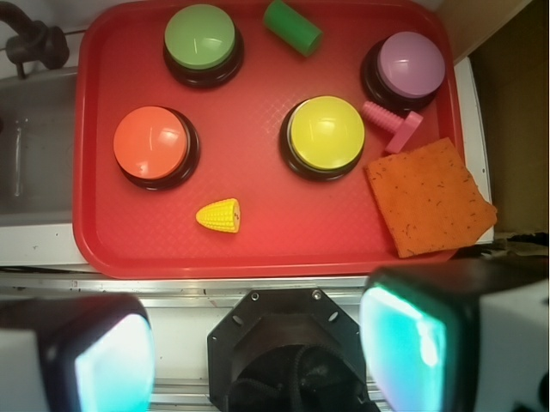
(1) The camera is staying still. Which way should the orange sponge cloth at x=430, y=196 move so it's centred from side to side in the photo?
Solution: Left
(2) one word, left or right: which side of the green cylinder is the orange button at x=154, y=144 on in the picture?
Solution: Left
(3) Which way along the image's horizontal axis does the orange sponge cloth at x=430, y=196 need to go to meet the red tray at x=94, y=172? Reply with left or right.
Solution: Left
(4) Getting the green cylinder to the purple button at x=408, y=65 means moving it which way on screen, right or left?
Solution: Right
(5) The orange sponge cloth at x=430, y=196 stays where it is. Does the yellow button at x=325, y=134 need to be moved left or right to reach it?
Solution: Right
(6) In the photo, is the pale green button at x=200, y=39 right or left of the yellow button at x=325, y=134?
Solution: Left
